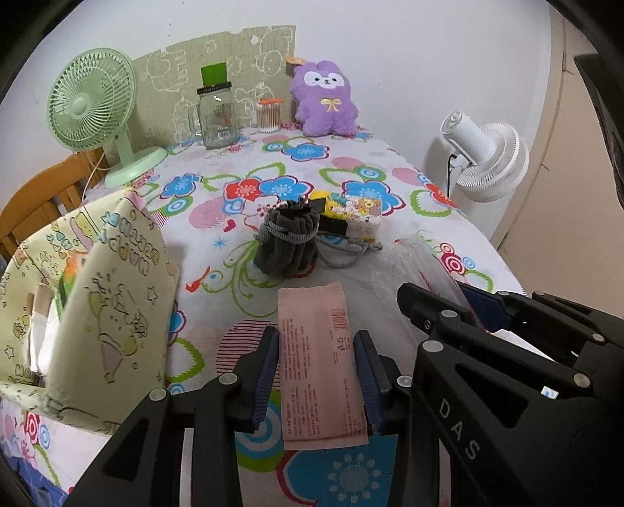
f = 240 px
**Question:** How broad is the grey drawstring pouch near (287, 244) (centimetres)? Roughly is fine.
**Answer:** 5

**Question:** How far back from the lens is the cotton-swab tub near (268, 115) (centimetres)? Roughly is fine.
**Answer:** 45

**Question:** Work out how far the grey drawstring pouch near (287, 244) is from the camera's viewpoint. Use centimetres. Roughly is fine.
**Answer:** 17

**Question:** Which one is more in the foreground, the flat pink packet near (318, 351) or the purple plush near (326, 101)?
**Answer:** flat pink packet

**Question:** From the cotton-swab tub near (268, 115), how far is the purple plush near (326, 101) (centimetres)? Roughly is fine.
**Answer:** 13

